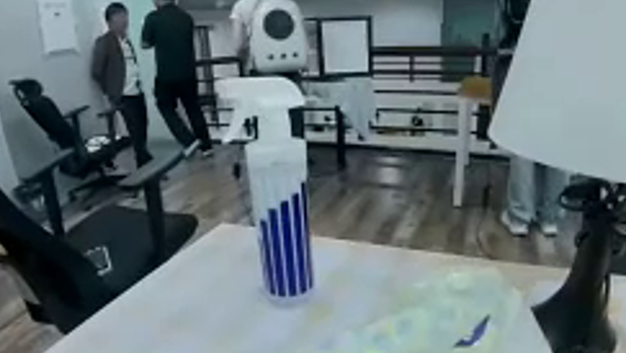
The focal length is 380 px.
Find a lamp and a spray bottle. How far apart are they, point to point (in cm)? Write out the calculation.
Lamp: at (622, 78), depth ≈ 22.1 cm
Spray bottle: at (261, 99), depth ≈ 34.2 cm
Offset in the image plane ≈ 26.5 cm
Depth offset = 34.2 − 22.1 = 12.1 cm
Distance = √(offset in the image plane² + depth offset²) = √(26.5² + 12.1²) = 29.1 cm
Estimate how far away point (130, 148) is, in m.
3.079
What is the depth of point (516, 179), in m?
2.007
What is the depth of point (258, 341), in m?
0.374
